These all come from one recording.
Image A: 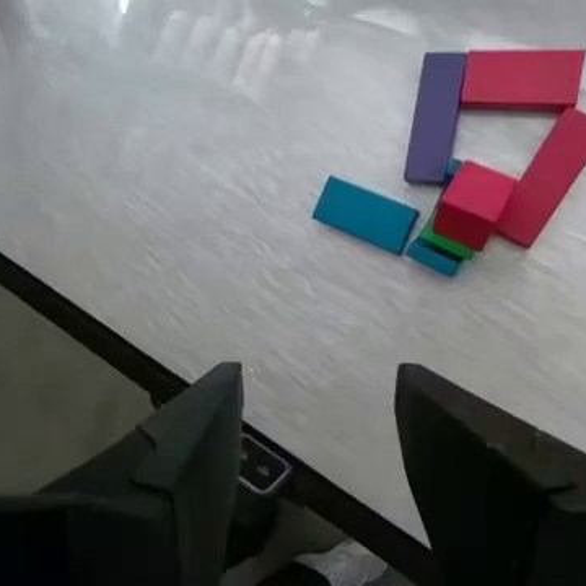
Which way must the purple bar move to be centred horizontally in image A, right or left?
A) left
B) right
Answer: A)
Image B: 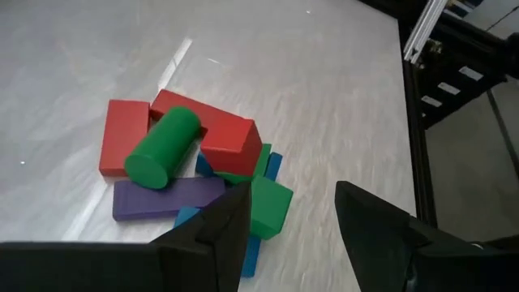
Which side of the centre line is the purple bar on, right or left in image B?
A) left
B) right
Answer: A)
